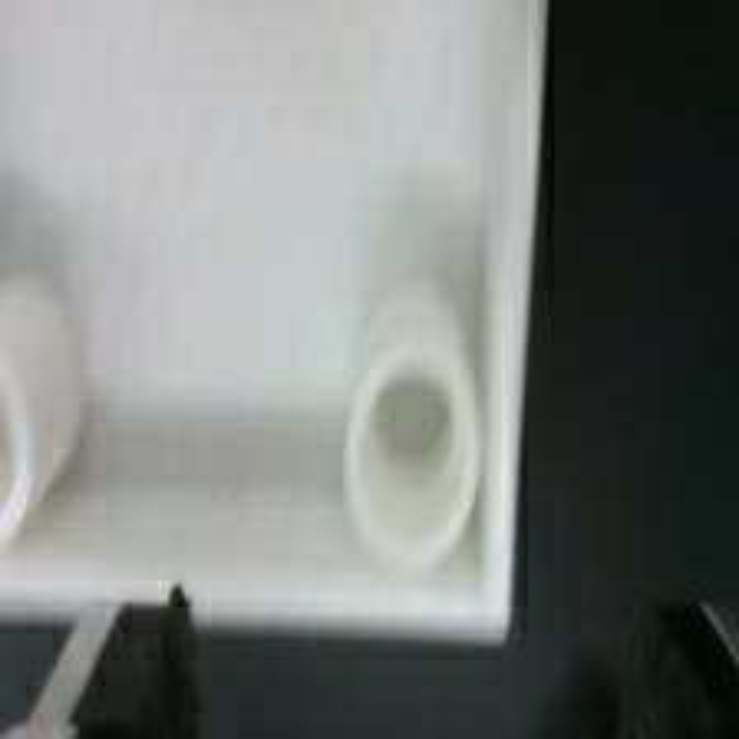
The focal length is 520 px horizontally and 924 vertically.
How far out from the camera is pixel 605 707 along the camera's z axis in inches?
6.75

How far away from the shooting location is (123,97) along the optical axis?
5.68 inches

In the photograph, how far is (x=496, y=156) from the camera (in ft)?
0.47

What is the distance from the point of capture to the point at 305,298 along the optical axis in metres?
0.15

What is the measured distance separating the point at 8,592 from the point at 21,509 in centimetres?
1.4

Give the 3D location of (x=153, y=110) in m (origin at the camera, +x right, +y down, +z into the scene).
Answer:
(-0.061, -0.039, 0.145)

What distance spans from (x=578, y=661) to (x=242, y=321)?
0.12m

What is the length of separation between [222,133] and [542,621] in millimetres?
128

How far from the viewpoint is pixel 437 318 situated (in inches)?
5.62

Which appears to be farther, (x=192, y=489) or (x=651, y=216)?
(x=192, y=489)

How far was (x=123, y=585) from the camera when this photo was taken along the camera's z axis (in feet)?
0.46

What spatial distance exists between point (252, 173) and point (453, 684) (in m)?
0.11

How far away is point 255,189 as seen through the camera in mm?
147

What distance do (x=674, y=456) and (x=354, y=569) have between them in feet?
0.32

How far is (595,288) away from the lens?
0.484ft

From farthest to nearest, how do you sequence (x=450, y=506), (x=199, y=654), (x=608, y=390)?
(x=199, y=654) > (x=608, y=390) > (x=450, y=506)

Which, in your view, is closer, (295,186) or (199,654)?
(295,186)

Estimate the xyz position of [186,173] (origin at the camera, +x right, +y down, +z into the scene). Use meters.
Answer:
(-0.053, -0.030, 0.147)

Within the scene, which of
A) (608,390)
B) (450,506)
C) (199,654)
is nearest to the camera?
(450,506)

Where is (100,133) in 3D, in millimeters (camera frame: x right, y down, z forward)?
(-77, -36, 147)

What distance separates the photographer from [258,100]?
0.14 meters

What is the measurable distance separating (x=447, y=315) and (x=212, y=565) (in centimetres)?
7.5

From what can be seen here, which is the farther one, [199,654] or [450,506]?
[199,654]
